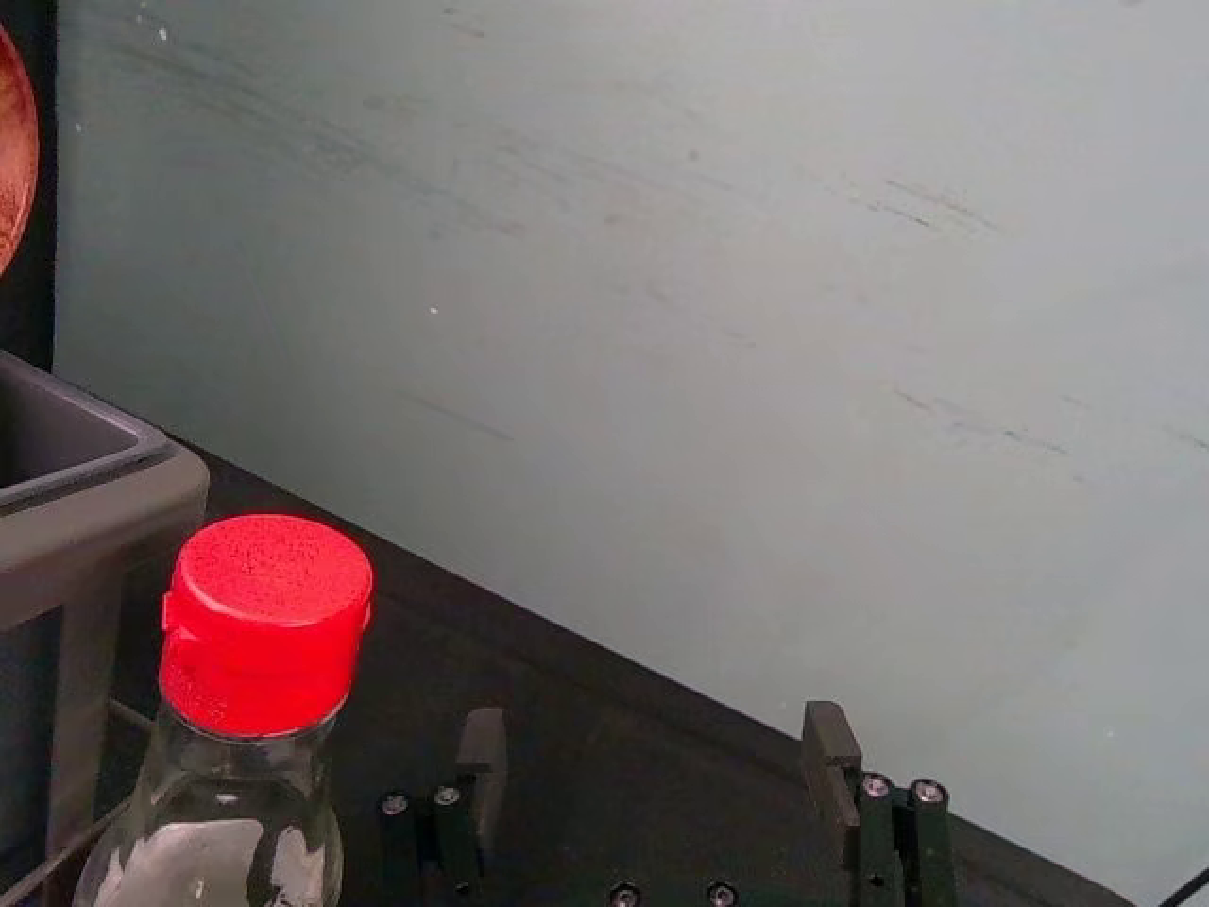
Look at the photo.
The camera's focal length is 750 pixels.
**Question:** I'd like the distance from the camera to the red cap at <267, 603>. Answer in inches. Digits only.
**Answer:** 4.0

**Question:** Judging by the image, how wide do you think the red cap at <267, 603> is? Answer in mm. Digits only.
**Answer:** 27

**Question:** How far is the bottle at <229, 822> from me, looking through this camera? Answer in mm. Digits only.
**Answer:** 120

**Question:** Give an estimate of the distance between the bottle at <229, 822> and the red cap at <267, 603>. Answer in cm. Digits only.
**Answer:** 4.5

